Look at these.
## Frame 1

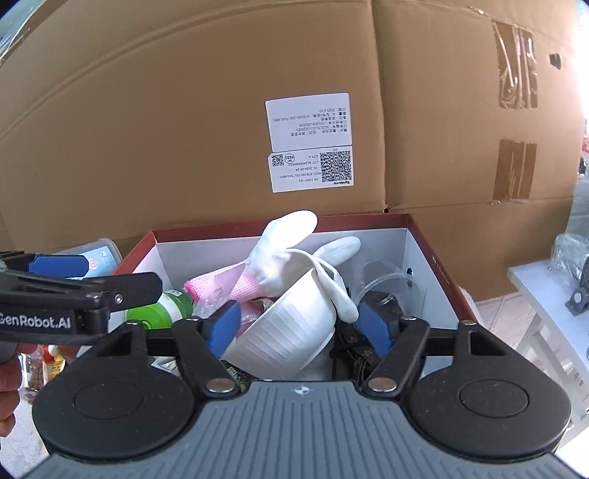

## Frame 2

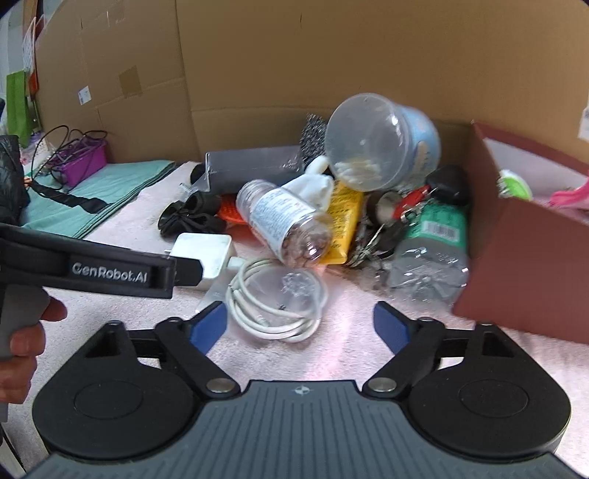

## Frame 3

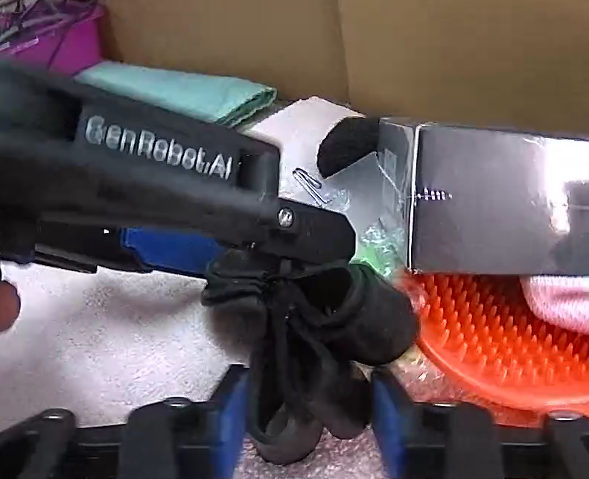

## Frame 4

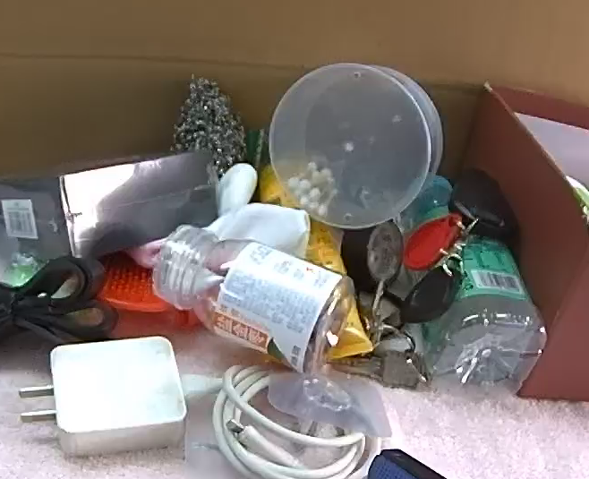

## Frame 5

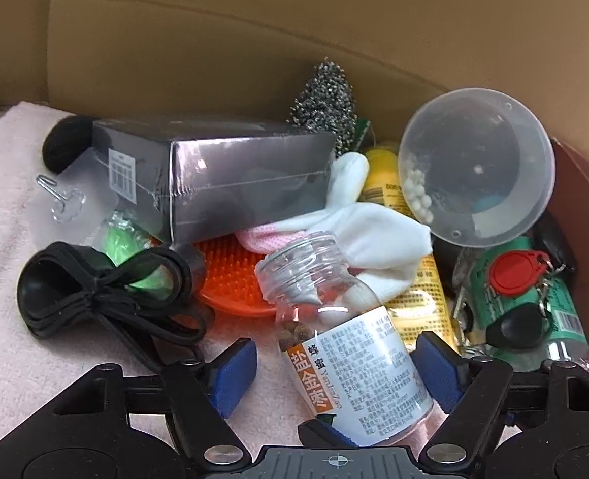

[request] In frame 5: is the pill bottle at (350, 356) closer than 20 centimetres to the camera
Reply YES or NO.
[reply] YES
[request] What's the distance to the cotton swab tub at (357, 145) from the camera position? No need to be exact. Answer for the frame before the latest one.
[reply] 34 centimetres
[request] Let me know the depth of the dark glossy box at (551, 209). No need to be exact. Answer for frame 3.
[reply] 15 centimetres
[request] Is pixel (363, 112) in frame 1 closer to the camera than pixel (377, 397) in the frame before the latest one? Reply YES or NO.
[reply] YES
